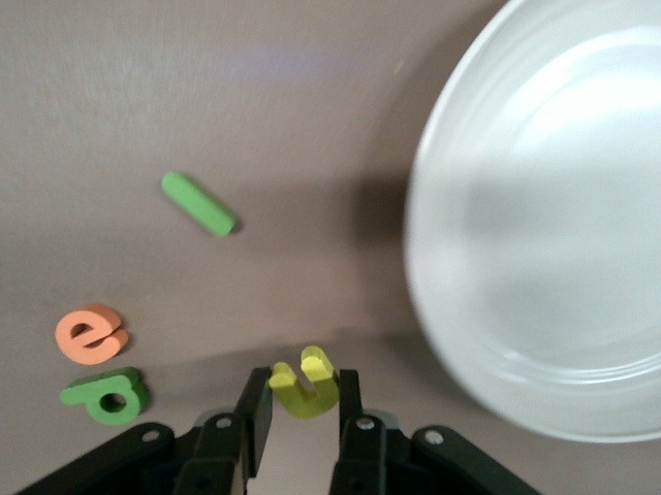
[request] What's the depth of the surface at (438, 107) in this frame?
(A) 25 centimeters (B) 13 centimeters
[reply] B
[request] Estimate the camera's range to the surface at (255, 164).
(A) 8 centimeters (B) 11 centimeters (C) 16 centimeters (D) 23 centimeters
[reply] C
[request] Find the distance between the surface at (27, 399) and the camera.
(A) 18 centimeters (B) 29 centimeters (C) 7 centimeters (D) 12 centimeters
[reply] A
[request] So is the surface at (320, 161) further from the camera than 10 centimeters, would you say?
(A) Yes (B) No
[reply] A
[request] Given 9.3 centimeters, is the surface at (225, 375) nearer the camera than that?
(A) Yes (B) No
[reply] B
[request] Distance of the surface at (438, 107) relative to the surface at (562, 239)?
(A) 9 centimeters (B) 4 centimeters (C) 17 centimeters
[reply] A
